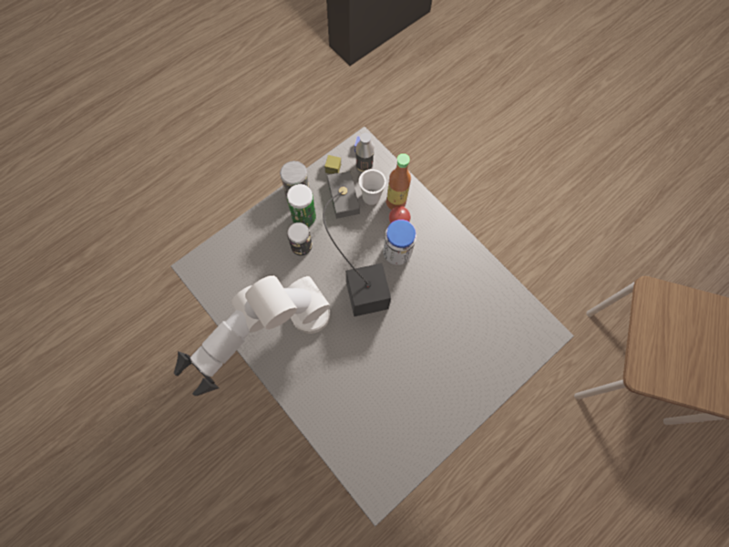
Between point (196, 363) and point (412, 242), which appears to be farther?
point (412, 242)

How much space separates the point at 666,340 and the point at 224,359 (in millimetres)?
1534

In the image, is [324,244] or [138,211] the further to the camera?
[138,211]

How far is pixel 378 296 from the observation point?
4.326 feet

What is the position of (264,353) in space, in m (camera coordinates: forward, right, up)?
(1.370, -0.262, -0.209)

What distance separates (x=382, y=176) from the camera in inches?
57.22

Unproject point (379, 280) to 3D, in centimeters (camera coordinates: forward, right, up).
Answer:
(133.3, 3.8, -1.7)

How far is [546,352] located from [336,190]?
2.383 feet

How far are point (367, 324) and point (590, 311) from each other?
1.356 metres

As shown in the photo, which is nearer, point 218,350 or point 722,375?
point 218,350

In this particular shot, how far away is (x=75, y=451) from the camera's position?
2121mm

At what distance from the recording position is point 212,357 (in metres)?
1.231

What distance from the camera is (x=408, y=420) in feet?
4.332

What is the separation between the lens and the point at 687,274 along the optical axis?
2.431m

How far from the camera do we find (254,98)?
271.0 cm

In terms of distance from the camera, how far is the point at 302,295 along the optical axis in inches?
47.37

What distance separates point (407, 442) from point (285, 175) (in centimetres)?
77.1

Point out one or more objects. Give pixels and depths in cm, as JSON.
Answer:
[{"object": "jar", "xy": [300, 239], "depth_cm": 137.0}, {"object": "can", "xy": [293, 175], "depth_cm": 142.2}, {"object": "bottle", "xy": [364, 153], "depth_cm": 145.0}]
